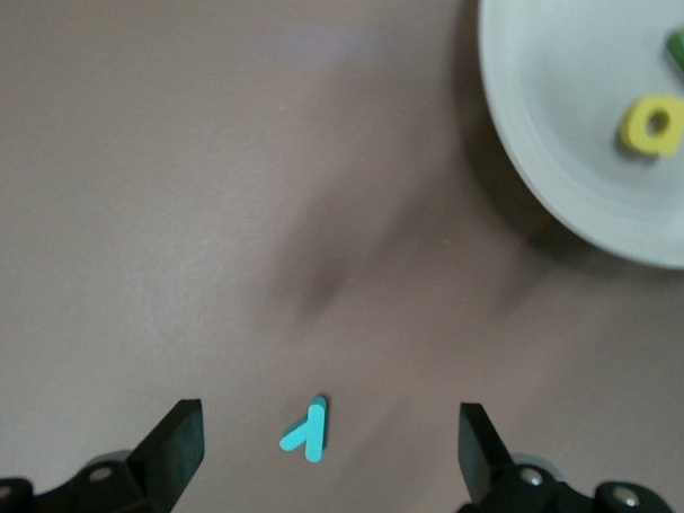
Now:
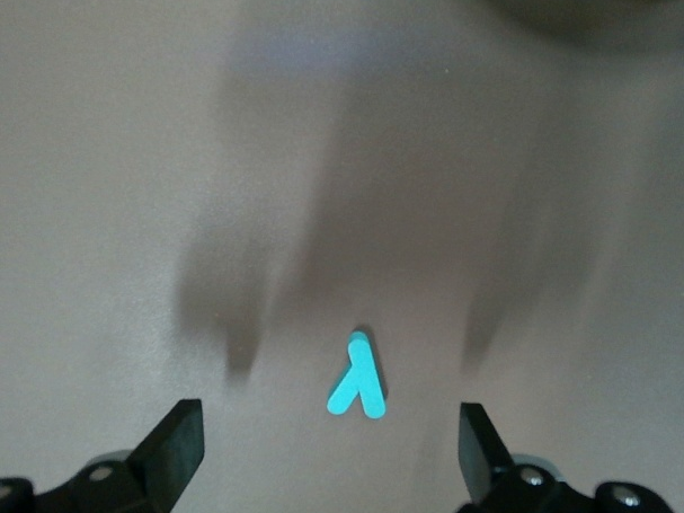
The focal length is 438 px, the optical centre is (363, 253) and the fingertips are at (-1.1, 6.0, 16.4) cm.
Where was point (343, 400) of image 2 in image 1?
[292, 442]
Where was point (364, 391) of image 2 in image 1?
[310, 440]
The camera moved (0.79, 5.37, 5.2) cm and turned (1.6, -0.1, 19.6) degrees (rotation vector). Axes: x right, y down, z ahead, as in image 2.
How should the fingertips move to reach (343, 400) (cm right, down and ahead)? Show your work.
Match in image 1: (292, 442)
Lens distortion: small
Corrected for the turn = (292, 442) rotated by (-1.6, 0.1, -19.6) degrees = (362, 469)
Shift in y = 469 - 400 = 69 px
Pixels from centre = 469 - 253 = 216 px
Depth = (focal length × move down - pixels from centre × move ahead) / shift = (438 × 5.37 - 216 × 5.2) / 69 = (2352.06 - 1123.2) / 69 = 1228.86 / 69 = 17.8 cm
Right of the camera = (x - centre x) × depth / focal length = (343 - 363) × 17.8 / 438 = -0.8 cm
Down from the camera = (y - centre y) × depth / focal length = (400 - 253) × 17.8 / 438 = 6.0 cm
Offset = (right, down, depth) - fingertips = (-0.8, 6.0, 17.8) - (-1.1, 6.0, 16.4) = (0.3, 0.0, 1.4) cm
Between the fingers? maybe
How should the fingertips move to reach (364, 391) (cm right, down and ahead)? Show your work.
Match in image 1: (310, 440)
Lens distortion: small
Corrected for the turn = (310, 440) rotated by (-1.6, 0.1, -19.6) degrees = (379, 461)
Shift in y = 461 - 391 = 70 px
Pixels from centre = 461 - 253 = 208 px
Depth = (focal length × move down - pixels from centre × move ahead) / shift = (438 × 5.37 - 208 × 5.2) / 70 = (2352.06 - 1081.6) / 70 = 1270.46 / 70 = 18.1 cm
Right of the camera = (x - centre x) × depth / focal length = (364 - 363) × 18.1 / 438 = 0.0 cm
Down from the camera = (y - centre y) × depth / focal length = (391 - 253) × 18.1 / 438 = 5.7 cm
Offset = (right, down, depth) - fingertips = (0.0, 5.7, 18.1) - (-1.1, 6.0, 16.4) = (1.1, -0.3, 1.7) cm
Between the fingers? no
